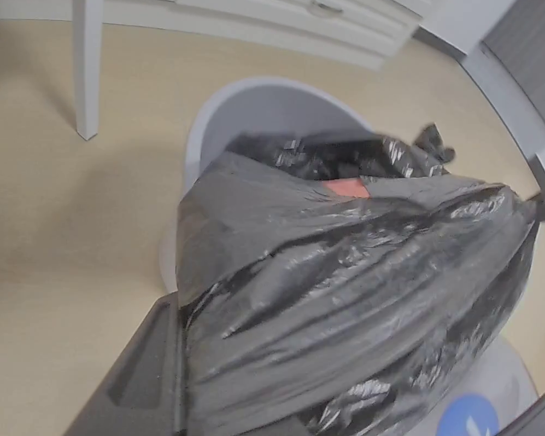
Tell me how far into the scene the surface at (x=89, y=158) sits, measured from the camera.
~14.1 inches
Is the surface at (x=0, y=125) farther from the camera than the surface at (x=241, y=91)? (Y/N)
Y
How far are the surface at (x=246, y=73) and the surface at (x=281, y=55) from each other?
~7.1 inches
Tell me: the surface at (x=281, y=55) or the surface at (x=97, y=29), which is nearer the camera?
The surface at (x=97, y=29)
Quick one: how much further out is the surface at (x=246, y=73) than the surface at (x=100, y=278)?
~12.0 inches
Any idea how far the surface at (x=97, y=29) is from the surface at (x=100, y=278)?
~12.0 inches
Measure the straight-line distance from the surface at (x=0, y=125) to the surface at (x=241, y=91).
~15.8 inches
